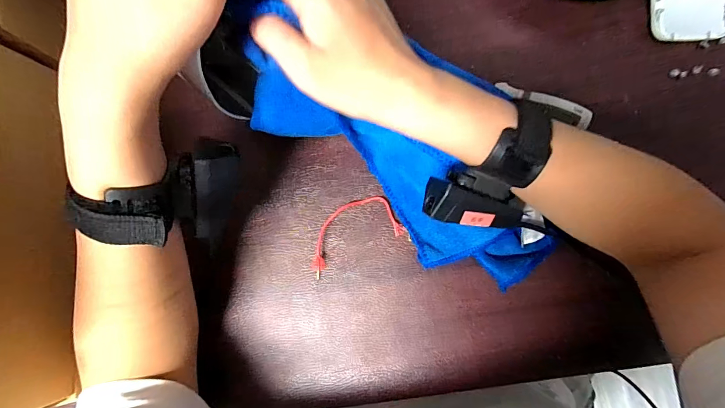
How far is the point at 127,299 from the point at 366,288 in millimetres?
186

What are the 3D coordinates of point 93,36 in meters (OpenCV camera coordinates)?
(-0.126, -0.079, 0.164)

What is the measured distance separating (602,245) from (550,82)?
182mm

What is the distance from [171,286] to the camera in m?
0.248

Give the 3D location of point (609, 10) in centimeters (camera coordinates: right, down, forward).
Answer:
(24.5, -19.2, 34.6)

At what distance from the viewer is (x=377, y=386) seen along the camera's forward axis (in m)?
0.311

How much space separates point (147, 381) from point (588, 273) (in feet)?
1.167

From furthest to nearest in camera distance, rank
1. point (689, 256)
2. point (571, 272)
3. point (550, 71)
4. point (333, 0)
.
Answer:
point (550, 71) > point (571, 272) > point (689, 256) > point (333, 0)

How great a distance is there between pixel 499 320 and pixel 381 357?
11.1cm

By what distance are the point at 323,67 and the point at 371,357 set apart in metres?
0.248

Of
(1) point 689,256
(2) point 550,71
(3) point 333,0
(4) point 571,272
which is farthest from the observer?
(2) point 550,71

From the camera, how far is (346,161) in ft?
1.137

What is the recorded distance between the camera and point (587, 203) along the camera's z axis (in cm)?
26.3

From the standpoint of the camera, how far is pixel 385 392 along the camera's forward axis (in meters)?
0.311

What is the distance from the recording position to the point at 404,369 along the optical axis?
1.020ft

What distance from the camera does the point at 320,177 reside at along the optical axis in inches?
13.63

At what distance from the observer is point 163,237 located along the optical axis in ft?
0.683

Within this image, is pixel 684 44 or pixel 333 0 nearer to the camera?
pixel 333 0

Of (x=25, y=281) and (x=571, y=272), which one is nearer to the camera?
(x=25, y=281)

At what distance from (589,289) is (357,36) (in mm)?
274

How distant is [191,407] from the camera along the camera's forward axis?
0.856ft

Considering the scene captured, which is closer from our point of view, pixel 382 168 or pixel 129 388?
pixel 129 388

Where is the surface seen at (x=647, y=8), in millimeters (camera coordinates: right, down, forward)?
(274, -189, 335)
